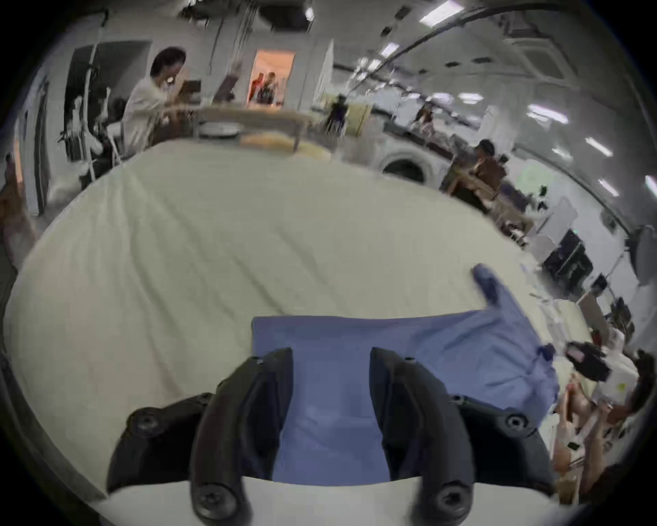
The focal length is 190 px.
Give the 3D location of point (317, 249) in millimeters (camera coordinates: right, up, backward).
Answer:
(-19, 24, -330)

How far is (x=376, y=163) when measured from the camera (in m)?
1.157

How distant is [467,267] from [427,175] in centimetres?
99.4

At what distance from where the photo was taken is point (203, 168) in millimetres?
436

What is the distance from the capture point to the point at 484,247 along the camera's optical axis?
640mm

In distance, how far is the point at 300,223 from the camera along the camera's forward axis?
0.373 m

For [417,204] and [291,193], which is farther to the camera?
[417,204]

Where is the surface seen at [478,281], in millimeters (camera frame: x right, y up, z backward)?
(408, -49, -431)

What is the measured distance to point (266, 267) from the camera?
0.269 meters

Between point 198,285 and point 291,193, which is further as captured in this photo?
point 291,193

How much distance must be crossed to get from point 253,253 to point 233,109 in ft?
3.121

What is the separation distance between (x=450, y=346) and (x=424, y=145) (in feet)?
4.228

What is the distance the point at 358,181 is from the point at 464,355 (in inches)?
25.42

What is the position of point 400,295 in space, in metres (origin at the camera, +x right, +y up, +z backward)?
(0.120, -0.054, -0.311)

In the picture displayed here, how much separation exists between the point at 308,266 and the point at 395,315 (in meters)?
0.151

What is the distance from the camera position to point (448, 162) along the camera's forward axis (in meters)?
1.073

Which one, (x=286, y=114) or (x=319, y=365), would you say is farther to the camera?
(x=286, y=114)

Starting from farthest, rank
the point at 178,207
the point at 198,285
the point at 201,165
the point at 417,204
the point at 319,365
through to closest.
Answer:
the point at 417,204
the point at 201,165
the point at 178,207
the point at 198,285
the point at 319,365

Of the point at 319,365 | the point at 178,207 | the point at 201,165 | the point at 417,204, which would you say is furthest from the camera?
the point at 417,204

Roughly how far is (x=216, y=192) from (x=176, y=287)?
0.257 metres

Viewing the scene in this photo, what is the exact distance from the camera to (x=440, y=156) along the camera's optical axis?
3.447 feet

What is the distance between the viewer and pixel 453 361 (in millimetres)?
175

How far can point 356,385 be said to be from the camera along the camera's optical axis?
13.3 centimetres
